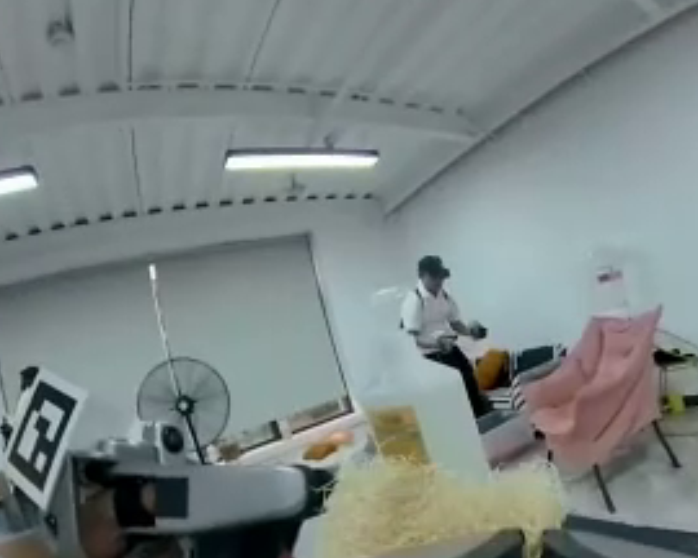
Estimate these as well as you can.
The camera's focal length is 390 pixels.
real distance the surface at (624,73) to the surface at (634,337) = 2.1 m
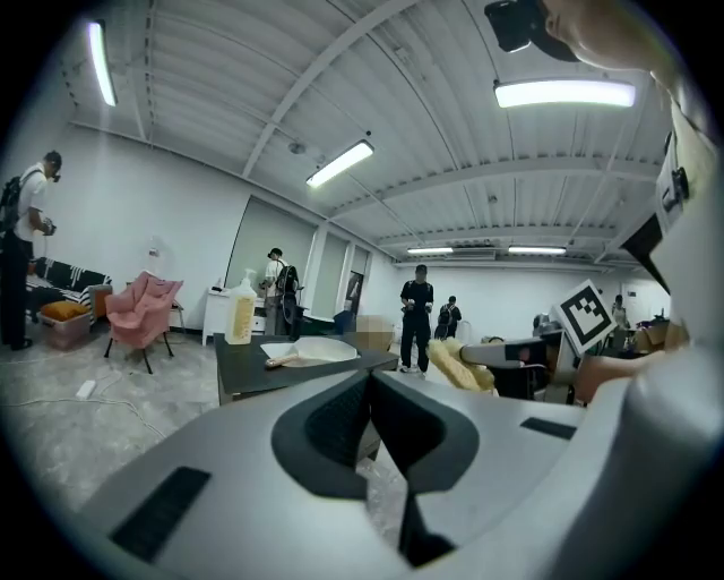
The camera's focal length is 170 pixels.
real distance the pan located at (319,351) to the surface at (429,176) = 2.6 m
